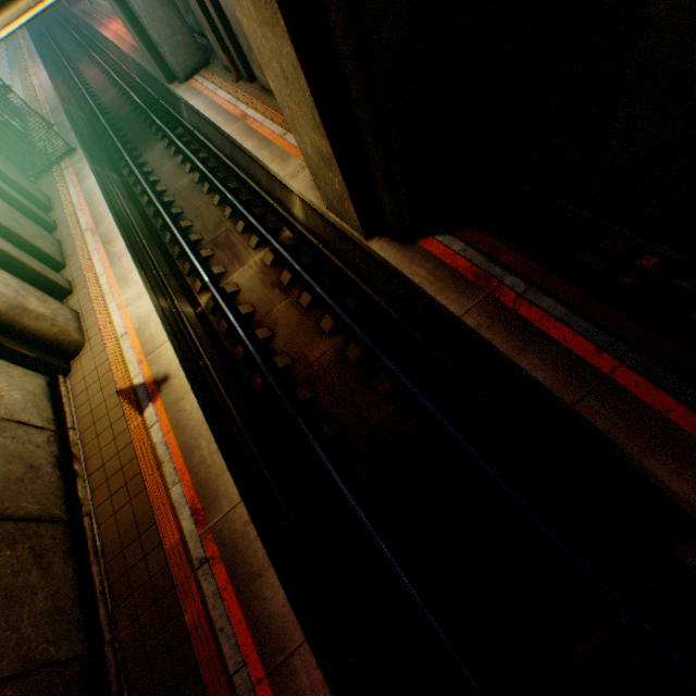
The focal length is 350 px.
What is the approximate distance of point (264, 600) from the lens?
4664 millimetres

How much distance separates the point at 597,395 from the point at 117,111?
25322mm

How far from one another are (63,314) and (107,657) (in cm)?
714

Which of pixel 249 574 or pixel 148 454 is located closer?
pixel 249 574

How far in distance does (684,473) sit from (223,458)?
20.3 ft

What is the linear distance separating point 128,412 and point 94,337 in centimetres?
278

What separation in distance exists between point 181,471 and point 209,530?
46.7 inches

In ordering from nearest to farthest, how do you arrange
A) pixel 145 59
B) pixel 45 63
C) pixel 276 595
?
pixel 276 595
pixel 145 59
pixel 45 63

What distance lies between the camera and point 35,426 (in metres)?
6.59

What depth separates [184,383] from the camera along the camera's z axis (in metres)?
6.88

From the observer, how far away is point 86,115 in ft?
68.8

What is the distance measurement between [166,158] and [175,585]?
1558 cm

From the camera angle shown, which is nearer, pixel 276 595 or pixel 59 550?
pixel 276 595

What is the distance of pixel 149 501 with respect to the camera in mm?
5891

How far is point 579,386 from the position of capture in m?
4.65

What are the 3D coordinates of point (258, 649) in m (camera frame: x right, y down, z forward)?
(-1.14, 3.84, 4.43)

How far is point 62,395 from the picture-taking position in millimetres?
7609

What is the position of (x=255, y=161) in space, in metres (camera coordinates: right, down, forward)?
(-2.87, -5.75, 10.73)

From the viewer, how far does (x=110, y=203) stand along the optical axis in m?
11.9

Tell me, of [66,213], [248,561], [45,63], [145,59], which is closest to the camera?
[248,561]

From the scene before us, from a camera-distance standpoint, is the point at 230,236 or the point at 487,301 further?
the point at 230,236

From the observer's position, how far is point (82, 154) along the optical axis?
46.8 feet

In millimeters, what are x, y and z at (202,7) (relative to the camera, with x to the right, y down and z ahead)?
(-4706, -11052, 11281)
